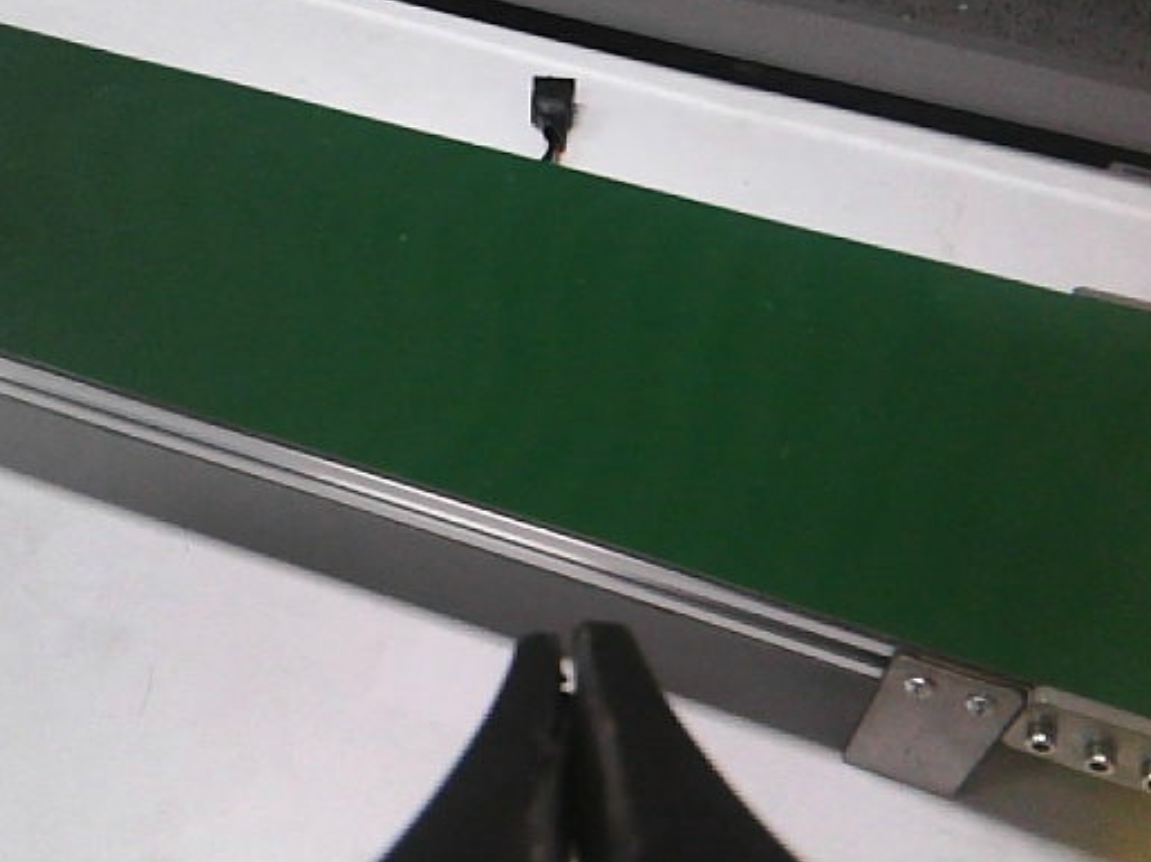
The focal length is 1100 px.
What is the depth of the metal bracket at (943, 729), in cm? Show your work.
Real size ≈ 3.3 cm
Endpoints: (876, 696), (986, 751)
Size in pixels = sqrt((986 - 876)^2 + (751 - 696)^2) = 123 px
Depth = focal length * real size / size in pixels = 1100 * 3.3 / 123 = 29.5 cm
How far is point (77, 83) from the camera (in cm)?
42.8
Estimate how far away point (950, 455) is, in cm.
32.5
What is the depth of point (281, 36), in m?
0.57
